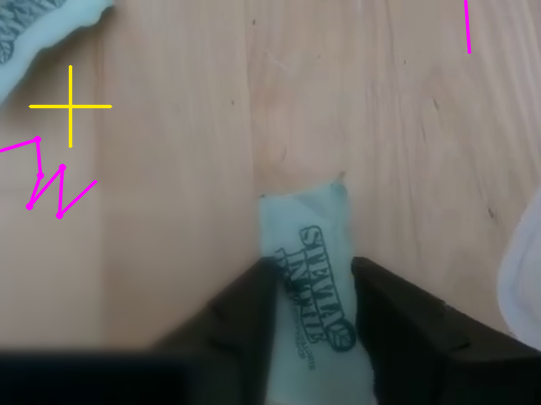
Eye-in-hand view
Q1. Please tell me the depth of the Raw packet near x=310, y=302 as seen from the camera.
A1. About 9.4 cm.

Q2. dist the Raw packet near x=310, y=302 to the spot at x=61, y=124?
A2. About 8.9 cm.

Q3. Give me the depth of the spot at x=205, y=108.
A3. About 11.4 cm.

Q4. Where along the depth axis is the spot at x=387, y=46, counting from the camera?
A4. About 11.5 cm.

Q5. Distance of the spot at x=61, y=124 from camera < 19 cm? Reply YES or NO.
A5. YES.

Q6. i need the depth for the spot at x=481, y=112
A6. About 11.1 cm.

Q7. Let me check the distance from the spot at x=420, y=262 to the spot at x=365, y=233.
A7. About 1.7 cm.

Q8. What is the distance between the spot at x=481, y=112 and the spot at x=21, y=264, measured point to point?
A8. About 14.0 cm.

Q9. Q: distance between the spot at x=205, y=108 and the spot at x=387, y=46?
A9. About 5.8 cm.

